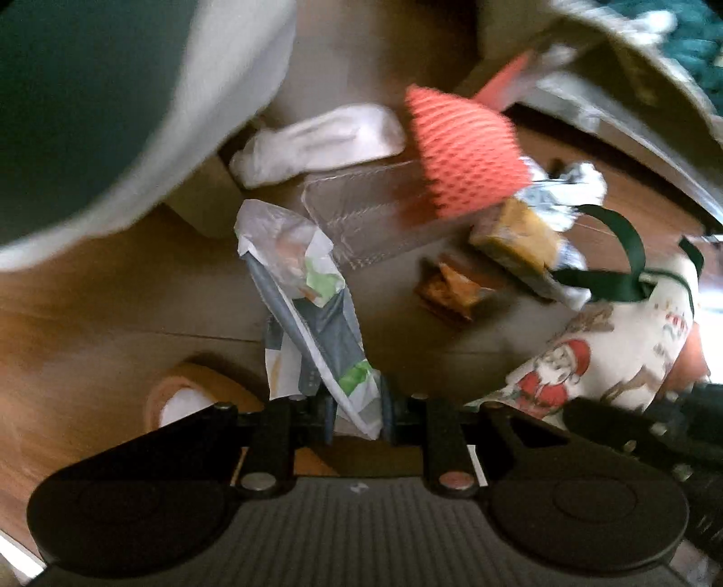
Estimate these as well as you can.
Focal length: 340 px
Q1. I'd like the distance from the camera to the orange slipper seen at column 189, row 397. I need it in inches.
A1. Approximately 9.0 in.

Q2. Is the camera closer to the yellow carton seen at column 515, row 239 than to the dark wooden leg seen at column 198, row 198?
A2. no

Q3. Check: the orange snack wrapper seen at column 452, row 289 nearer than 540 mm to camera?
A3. yes

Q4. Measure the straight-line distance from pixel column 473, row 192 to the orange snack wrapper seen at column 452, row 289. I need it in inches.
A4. 3.3 in or so.

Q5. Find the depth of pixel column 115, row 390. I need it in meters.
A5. Approximately 0.239 m.

